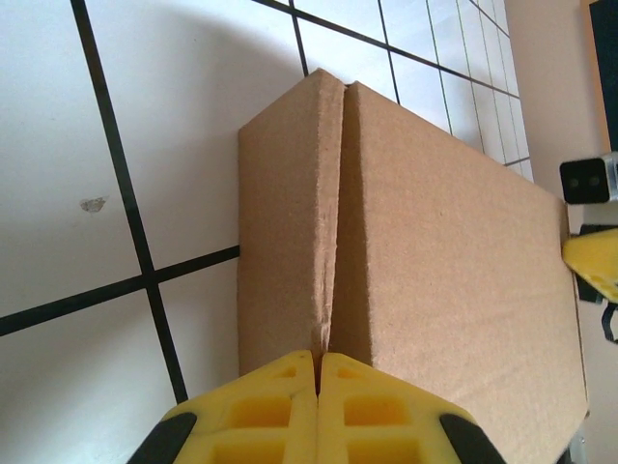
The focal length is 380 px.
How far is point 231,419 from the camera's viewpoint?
68 mm

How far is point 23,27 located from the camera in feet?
0.31

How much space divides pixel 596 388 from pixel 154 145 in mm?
884

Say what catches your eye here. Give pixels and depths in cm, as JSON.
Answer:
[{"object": "box", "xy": [435, 271], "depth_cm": 14.1}]

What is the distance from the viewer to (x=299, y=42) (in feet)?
0.59

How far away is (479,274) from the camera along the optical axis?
0.17m

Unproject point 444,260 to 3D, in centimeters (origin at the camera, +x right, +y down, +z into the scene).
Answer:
(5.3, 1.0, 14.7)

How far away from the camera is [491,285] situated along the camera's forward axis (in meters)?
0.18

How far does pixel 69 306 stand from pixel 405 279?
0.10m

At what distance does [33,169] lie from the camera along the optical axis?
91 millimetres

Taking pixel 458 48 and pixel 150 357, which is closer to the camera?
pixel 150 357

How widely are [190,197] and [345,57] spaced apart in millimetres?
135

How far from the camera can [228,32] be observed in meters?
0.14

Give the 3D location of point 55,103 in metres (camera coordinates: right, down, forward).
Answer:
(-0.064, -0.033, 0.097)

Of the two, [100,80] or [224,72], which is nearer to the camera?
[100,80]

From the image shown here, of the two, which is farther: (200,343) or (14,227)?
(200,343)

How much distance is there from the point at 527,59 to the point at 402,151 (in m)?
0.70

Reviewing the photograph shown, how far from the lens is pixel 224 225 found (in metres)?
0.13
